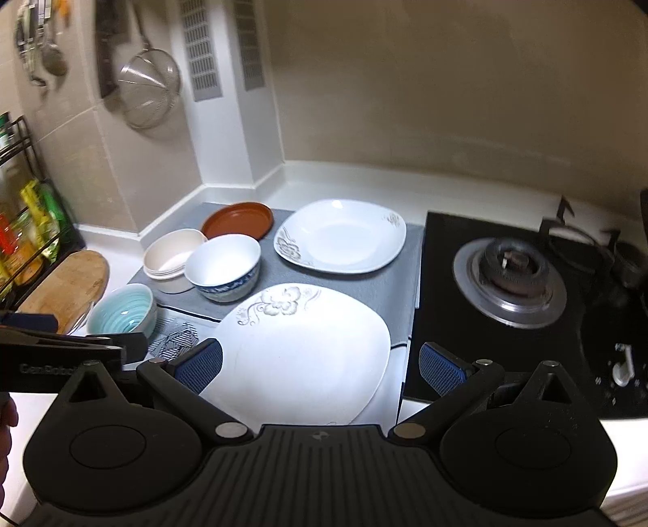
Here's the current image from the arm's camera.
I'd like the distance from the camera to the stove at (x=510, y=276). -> 363 millimetres.
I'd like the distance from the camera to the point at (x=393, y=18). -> 394 millimetres.
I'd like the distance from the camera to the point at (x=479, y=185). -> 532 millimetres.
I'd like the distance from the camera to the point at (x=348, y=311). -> 374 millimetres.
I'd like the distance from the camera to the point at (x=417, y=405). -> 278 millimetres.
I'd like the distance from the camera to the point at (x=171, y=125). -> 544 millimetres.
